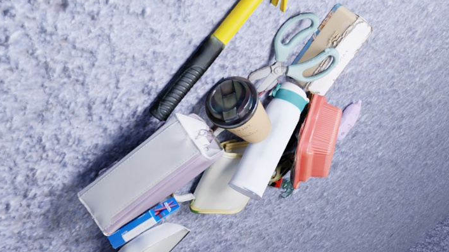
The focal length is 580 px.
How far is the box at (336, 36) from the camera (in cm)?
110.7
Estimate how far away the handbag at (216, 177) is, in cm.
114.0
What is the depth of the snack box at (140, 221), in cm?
101.3
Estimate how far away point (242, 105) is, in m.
1.058
